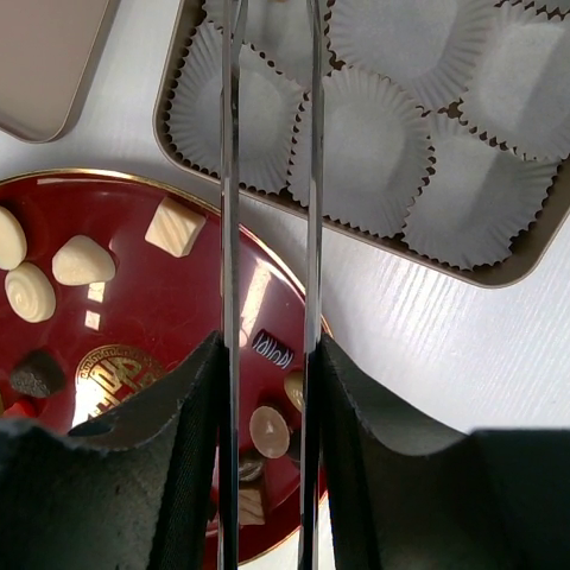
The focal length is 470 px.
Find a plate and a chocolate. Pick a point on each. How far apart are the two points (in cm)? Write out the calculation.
Plate: at (116, 333), depth ≈ 30.1 cm
Chocolate: at (37, 377), depth ≈ 30.2 cm
Difference in the image plane ≈ 6.0 cm
Depth difference = 30.2 - 30.1 = 0.1 cm
Distance = √(difference in the image plane² + depth difference²) = √(6.0² + 0.1²) = 6.0 cm
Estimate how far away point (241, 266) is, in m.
0.277
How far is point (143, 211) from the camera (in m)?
0.268
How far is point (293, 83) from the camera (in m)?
0.215
